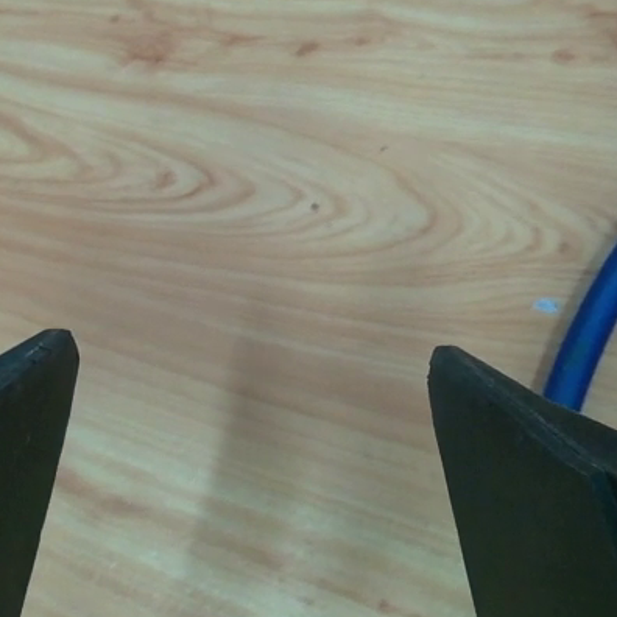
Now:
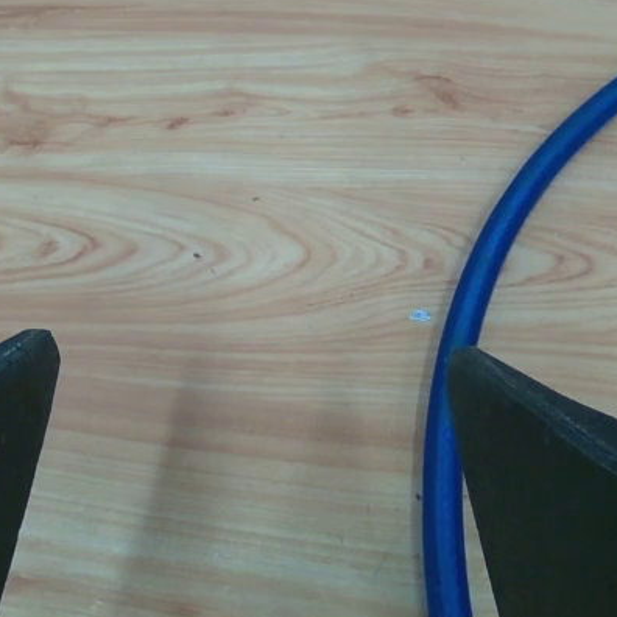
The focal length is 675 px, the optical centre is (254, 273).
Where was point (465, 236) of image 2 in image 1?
[613, 220]
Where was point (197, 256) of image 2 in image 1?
[314, 207]
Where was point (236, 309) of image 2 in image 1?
[349, 271]
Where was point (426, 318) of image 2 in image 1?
[551, 310]
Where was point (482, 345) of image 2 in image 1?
[609, 348]
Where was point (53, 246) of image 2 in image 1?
[170, 179]
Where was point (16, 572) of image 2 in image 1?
[121, 498]
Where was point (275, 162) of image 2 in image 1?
[409, 107]
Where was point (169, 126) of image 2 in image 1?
[297, 52]
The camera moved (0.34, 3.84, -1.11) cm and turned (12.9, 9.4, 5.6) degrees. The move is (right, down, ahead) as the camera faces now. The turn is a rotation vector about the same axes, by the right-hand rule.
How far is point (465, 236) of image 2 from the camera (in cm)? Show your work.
In image 1: (613, 220)
Lens distortion: small
With the camera's turn undone = (613, 220) rotated by (-12.9, -9.4, -5.6) degrees = (483, 344)
Parallax in y = 344 - 236 = 108 px
Pixels from centre = 344 - 273 = 71 px
Depth = (focal length · move down - pixels from centre · move ahead) / parallax = (675 · 3.84 - 71 · (-1.11)) / 108 = (2592 - (-78.81)) / 108 = 2670.81 / 108 = 24.7 cm
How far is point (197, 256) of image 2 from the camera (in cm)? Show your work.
In image 1: (314, 207)
Lens distortion: small
With the camera's turn undone = (314, 207) rotated by (-12.9, -9.4, -5.6) degrees = (203, 360)
Parallax in y = 360 - 256 = 104 px
Pixels from centre = 360 - 273 = 87 px
Depth = (focal length · move down - pixels from centre · move ahead) / parallax = (675 · 3.84 - 87 · (-1.11)) / 104 = (2592 - (-96.57)) / 104 = 2688.57 / 104 = 25.9 cm
